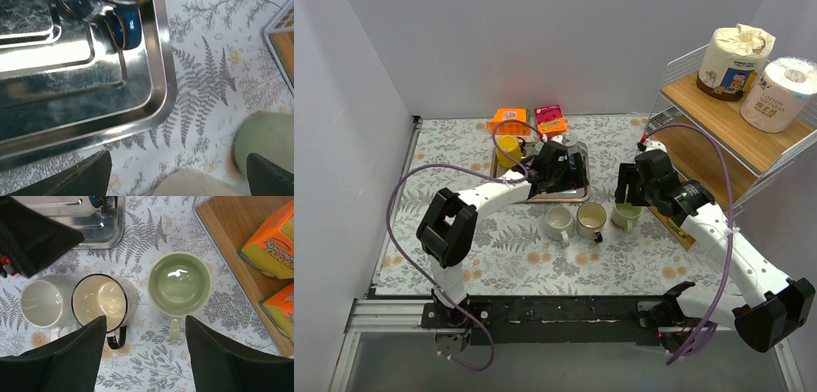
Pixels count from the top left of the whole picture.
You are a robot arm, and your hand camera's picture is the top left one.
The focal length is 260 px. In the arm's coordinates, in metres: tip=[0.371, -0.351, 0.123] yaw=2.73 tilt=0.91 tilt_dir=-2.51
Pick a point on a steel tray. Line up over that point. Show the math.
Steel tray: pixel (73, 90)
Going straight down, the gripper lands at: (123, 136)
Error right in the picture ≈ -0.038 m
Error up in the picture ≈ 0.039 m
Picture right, in the arm's axes = (cos(yaw), sin(yaw)) = (cos(2.73), sin(2.73)) = (-0.916, 0.400)
Picture up, in the arm's axes = (-sin(yaw), cos(yaw)) = (-0.400, -0.916)
Move = error right * picture right + error up * picture up = -0.038 * (-0.916, 0.400) + 0.039 * (-0.400, -0.916) = (0.019, -0.051) m
Target = tip + move = (0.371, -0.351) + (0.019, -0.051) = (0.390, -0.402) m
Distance to move = sqrt(0.019^2 + (-0.051)^2) = 0.054 m
Lined up already (within 0.02 m)? 0.054 >= 0.02, so no
